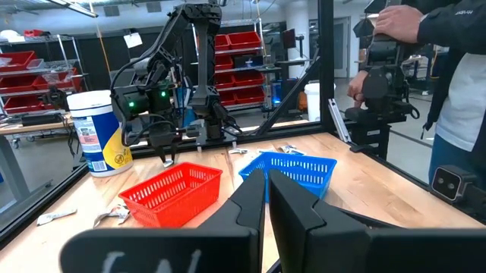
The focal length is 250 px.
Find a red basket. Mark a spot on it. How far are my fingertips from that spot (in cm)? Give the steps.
Where the fingertips would meet: pixel (267, 181), depth ≈ 11.0 cm
Red basket: pixel (168, 211), depth ≈ 37.2 cm
Forward = object depth − fingertip depth = 37.2 − 11.0 = 26.2 cm
Right of the fingertips ≈ -12.7 cm
Down from the fingertips ≈ 9.1 cm
Total distance = √(forward² + right² + down²) = √(26.2² + (-12.7)² + 9.1²) = 30.5 cm
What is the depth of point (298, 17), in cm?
347.2
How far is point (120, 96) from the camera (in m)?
0.528
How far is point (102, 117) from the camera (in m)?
0.598
